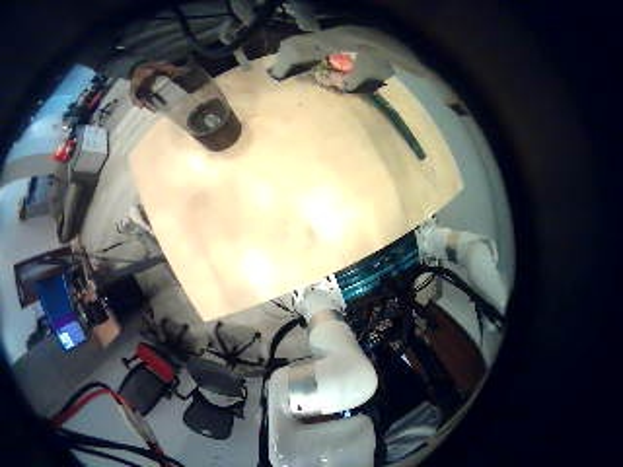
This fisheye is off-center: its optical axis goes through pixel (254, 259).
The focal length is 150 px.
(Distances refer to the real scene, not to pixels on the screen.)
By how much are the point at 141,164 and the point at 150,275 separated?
1.391m

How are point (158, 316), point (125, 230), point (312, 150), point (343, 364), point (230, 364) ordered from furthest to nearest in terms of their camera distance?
point (158, 316)
point (230, 364)
point (125, 230)
point (312, 150)
point (343, 364)

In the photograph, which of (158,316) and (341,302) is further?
(158,316)

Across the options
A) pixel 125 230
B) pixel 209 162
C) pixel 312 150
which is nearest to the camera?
pixel 312 150

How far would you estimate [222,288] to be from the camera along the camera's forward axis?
42.9 centimetres

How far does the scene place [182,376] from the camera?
127.0cm

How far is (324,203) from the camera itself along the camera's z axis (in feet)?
1.037

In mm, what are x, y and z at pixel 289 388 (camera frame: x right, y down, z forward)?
(51, 190, 164)

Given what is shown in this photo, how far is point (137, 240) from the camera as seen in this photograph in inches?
51.32

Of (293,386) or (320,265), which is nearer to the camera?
(293,386)

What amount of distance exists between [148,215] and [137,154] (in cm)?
27.1

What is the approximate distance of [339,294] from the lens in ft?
1.292

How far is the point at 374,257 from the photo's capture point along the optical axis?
0.360 m

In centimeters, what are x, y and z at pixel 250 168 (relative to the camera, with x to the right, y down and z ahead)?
(-1.0, -22.9, 33.0)

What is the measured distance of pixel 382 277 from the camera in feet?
1.199

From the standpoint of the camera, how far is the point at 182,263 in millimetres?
439

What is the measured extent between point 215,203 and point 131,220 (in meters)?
1.123

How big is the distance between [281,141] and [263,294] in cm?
41.5

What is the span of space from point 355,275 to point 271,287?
0.264 meters

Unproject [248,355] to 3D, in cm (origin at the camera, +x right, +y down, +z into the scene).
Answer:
(-6.5, 107.7, 144.2)

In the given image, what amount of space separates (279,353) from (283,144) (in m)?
1.693

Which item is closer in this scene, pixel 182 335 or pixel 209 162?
pixel 209 162

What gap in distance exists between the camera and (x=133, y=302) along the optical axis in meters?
1.365
